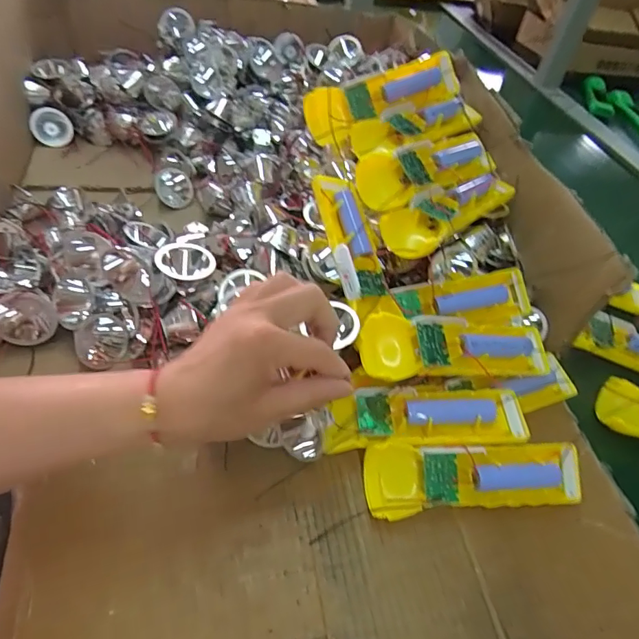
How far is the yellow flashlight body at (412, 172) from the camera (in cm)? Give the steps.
Edges: (357, 191), (481, 141)
True size ≈ 12.6 cm
Size in the image = sqrt((481 - 357)^2 + (191 - 141)^2) = 134 px
Focal length ≈ 460 px
Depth = focal length * true size / size in the image = 460 * 12.6 / 134 = 43.3 cm
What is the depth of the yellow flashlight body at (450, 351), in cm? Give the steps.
Edges: (356, 347), (544, 347)
True size ≈ 14.6 cm
Size in the image = 544 - 356 = 188 px
Depth = focal length * true size / size in the image = 460 * 14.6 / 188 = 35.7 cm
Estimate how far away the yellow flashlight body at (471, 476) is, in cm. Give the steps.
Edges: (363, 484), (578, 463)
True size ≈ 15.8 cm
Size in the image = sqrt((578 - 363)^2 + (484 - 463)^2) = 216 px
Depth = focal length * true size / size in the image = 460 * 15.8 / 216 = 33.6 cm
